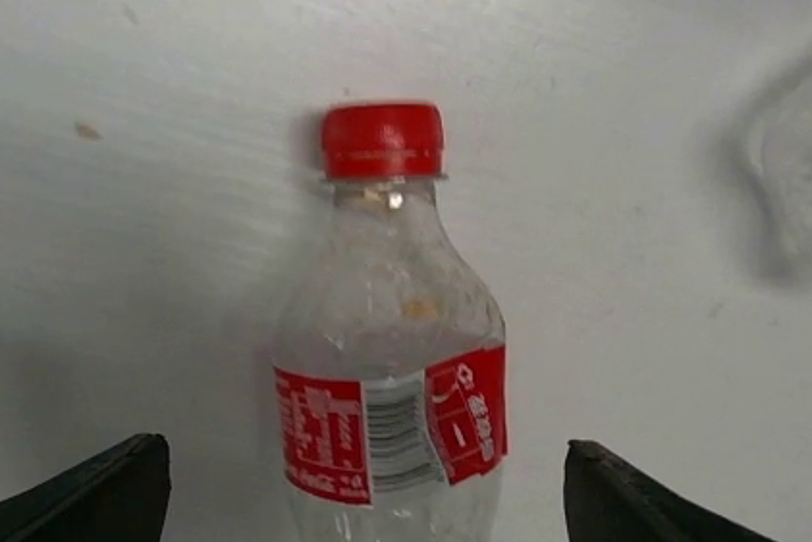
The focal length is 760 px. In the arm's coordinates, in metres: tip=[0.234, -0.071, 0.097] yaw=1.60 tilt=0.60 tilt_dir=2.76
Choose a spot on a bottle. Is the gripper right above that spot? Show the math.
Bottle: pixel (390, 355)
Where the gripper would land: (335, 401)
Gap right in the image ≈ 0.014 m
Gap up in the image ≈ 0.009 m
Image right, in the arm's axes = (cos(yaw), sin(yaw)) = (cos(1.60), sin(1.60)) = (-0.029, 1.000)
Image up, in the arm's axes = (-sin(yaw), cos(yaw)) = (-1.000, -0.029)
Move = gap right × image right + gap up × image up = 0.014 × (-0.029, 1.000) + 0.009 × (-1.000, -0.029) = (-0.009, 0.014) m
Target = tip + move = (0.234, -0.071) + (-0.009, 0.014) = (0.225, -0.057) m
Distance to move = √((-0.009)² + 0.014²) = 0.017 m
Lined up (within 0.02 m)? 0.017 < 0.02, so yes
